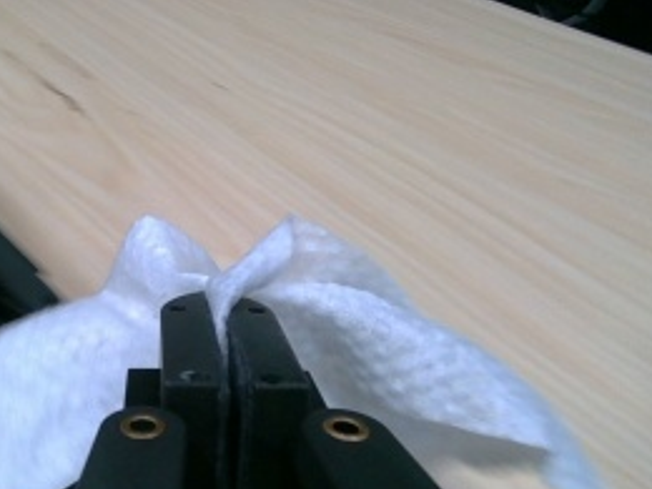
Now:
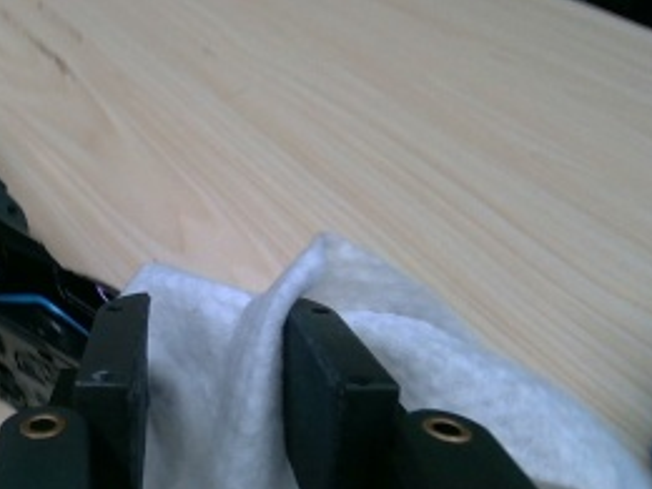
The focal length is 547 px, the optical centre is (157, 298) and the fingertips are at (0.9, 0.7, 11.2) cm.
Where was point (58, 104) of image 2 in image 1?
[73, 144]
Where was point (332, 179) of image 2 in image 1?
[360, 210]
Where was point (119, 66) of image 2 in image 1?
[132, 104]
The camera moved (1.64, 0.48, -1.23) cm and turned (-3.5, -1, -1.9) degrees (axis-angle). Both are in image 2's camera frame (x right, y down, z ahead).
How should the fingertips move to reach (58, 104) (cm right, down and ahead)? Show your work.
In image 1: (73, 144)
Lens distortion: small
Corrected for the turn = (73, 144) rotated by (3.5, 1, 1.9) degrees = (87, 105)
Shift in x = 87 - 58 = 29 px
Pixels from centre = 87 - 157 = -70 px
Depth = (focal length * move right - pixels from centre * move ahead) / shift = (547 * 1.64 - (-70) * (-1.23)) / 29 = (897.08 - 86.1) / 29 = 810.98 / 29 = 28.0 cm
Right of the camera = (x - centre x) * depth / focal length = (58 - 157) * 28.0 / 547 = -5.1 cm
Down from the camera = (y - centre y) * depth / focal length = (104 - 298) * 28.0 / 547 = -9.9 cm
From the fingertips = (right, down, depth) - fingertips = (-5.1, -9.9, 28.0) - (0.9, 0.7, 11.2) = (-6.0, -10.6, 16.8) cm
Between the fingers? no
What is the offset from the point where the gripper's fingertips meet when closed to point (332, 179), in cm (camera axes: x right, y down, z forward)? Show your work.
In image 1: (360, 210)
Lens distortion: small
Corrected for the turn = (360, 210) rotated by (3.5, 1, 1.9) degrees = (377, 182)
Shift in x = 377 - 332 = 45 px
Pixels from centre = 377 - 157 = 220 px
Depth = (focal length * move right - pixels from centre * move ahead) / shift = (547 * 1.64 - 220 * (-1.23)) / 45 = (897.08 - (-270.6)) / 45 = 1167.68 / 45 = 25.9 cm
Right of the camera = (x - centre x) * depth / focal length = (332 - 157) * 25.9 / 547 = 8.3 cm
Down from the camera = (y - centre y) * depth / focal length = (179 - 298) * 25.9 / 547 = -5.6 cm
From the fingertips = (right, down, depth) - fingertips = (8.3, -5.6, 25.9) - (0.9, 0.7, 11.2) = (7.4, -6.3, 14.7) cm
Between the fingers? no
